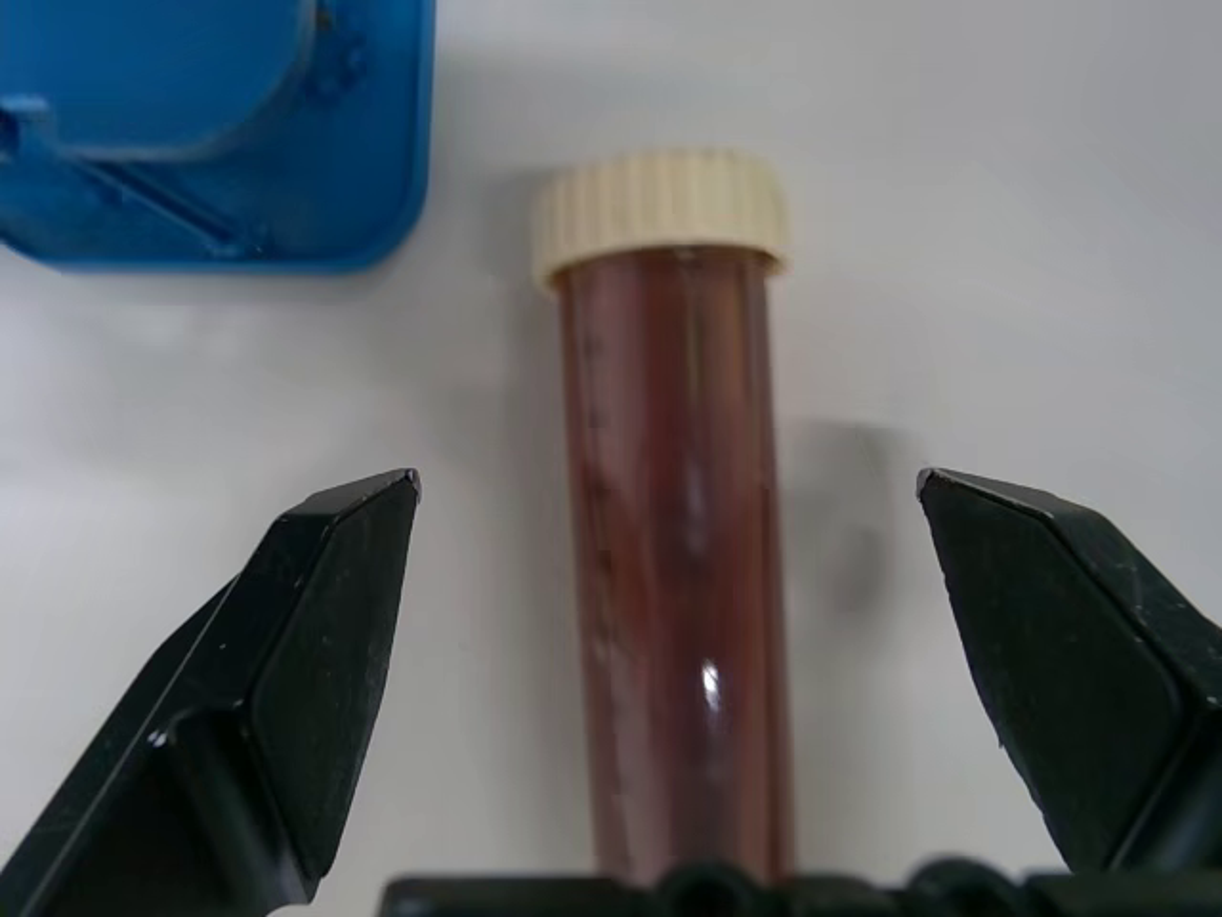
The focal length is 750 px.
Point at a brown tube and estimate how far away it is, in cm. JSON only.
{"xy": [678, 574], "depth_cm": 9.4}
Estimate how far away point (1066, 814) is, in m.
0.074
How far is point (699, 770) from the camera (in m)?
0.092
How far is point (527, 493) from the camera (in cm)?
11.4
